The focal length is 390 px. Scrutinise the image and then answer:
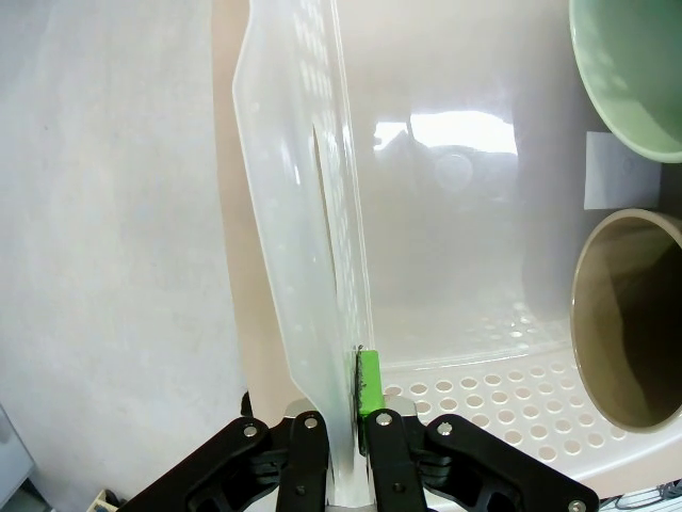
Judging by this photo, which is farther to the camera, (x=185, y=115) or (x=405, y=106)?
(x=185, y=115)

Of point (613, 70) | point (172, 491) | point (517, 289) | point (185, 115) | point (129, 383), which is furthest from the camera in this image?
point (129, 383)

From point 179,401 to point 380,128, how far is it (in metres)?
1.45

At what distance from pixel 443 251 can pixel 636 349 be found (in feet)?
0.43

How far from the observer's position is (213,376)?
1.28 m

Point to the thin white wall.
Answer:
(304, 213)

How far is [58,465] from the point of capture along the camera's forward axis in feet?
5.80

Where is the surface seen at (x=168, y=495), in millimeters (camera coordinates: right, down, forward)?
(-40, 57, 77)

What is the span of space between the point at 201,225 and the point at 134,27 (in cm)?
63.5

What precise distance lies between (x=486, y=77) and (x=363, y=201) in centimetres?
9.5

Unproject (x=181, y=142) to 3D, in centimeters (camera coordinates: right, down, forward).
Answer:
(-41.7, -33.6, 97.6)

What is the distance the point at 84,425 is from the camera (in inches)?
60.16

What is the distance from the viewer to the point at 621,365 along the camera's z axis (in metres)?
0.17

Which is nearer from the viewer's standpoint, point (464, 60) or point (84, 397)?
point (464, 60)

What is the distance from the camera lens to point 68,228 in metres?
1.12

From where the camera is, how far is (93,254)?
114.9cm

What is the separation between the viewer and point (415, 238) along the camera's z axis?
0.676ft

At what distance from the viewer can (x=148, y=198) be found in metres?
1.05
